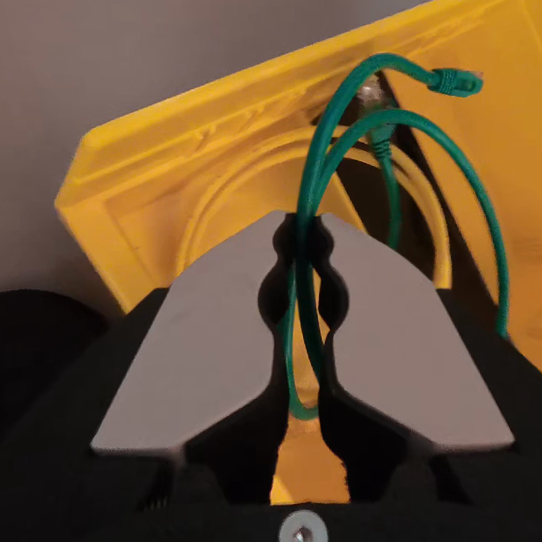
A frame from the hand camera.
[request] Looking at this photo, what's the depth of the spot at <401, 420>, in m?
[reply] 0.068 m
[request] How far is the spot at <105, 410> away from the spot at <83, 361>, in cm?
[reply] 1.3 cm
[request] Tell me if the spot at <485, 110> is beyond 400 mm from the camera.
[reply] no
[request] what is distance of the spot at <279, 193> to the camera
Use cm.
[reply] 25.9 cm
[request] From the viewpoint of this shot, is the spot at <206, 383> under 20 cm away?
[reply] yes
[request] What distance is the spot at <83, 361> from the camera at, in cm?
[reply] 8.3 cm
